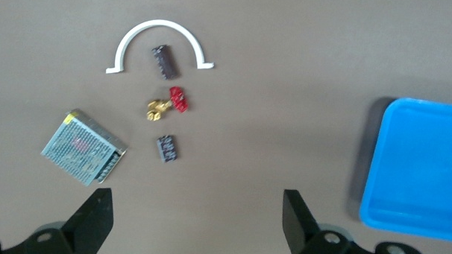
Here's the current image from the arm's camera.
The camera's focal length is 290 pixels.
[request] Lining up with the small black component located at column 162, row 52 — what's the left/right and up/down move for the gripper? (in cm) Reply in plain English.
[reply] Relative to where the gripper currently aims, the small black component located at column 162, row 52 lies 8.7 centimeters left and 11.0 centimeters up.
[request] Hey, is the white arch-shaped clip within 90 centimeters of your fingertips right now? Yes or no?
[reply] Yes
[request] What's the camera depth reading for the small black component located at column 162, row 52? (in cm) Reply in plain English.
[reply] The z-distance from the camera to the small black component located at column 162, row 52 is 53.1 centimeters.
